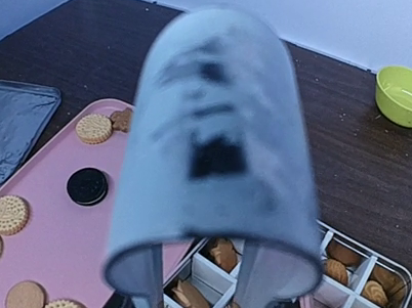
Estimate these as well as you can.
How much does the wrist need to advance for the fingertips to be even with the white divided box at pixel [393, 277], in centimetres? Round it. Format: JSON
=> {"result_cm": 11}
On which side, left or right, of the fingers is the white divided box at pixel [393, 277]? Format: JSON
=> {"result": "right"}
